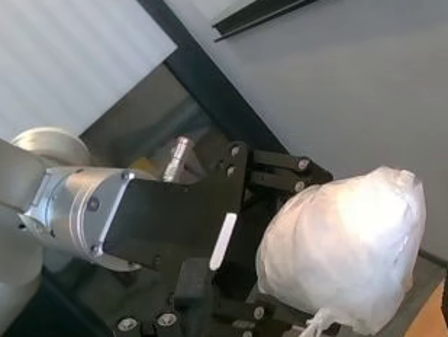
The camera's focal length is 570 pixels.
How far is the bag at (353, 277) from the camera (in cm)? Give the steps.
True size ~ 4.7 cm
Edges: (323, 185), (372, 334)
Apparent size = sqrt((372 - 323)**2 + (334 - 185)**2) = 157 px
Distance = focal length * true size / apparent size = 570 * 4.7 / 157 = 17.1 cm
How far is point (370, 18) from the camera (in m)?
1.052
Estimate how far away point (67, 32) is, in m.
2.100
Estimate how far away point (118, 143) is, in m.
2.468
